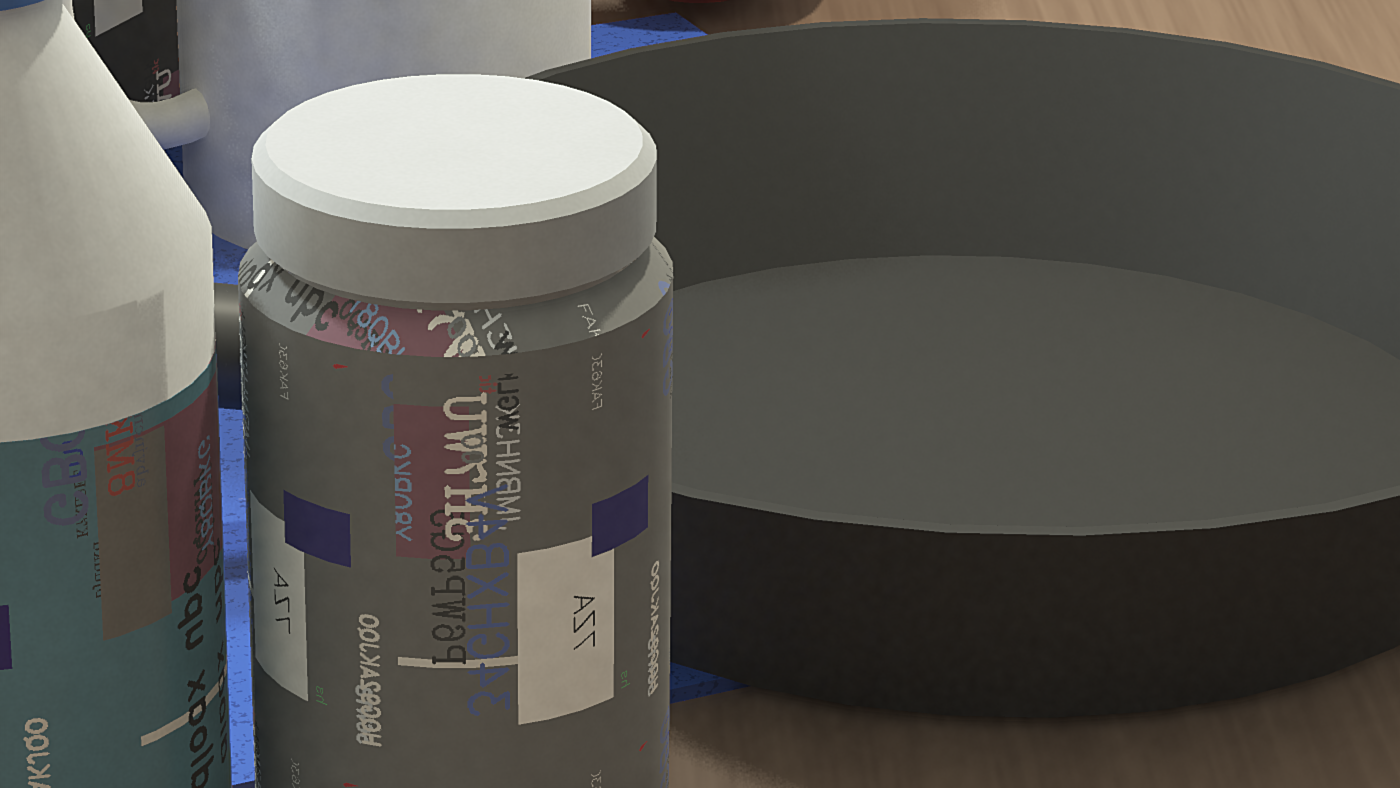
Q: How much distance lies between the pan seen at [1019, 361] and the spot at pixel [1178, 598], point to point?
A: approximately 151 millimetres
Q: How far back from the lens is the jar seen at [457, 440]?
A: approximately 632 millimetres
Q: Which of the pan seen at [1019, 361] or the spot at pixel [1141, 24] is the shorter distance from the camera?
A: the pan seen at [1019, 361]
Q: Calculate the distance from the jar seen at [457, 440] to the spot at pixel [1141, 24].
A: approximately 466 millimetres
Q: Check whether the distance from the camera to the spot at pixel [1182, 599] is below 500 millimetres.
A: no
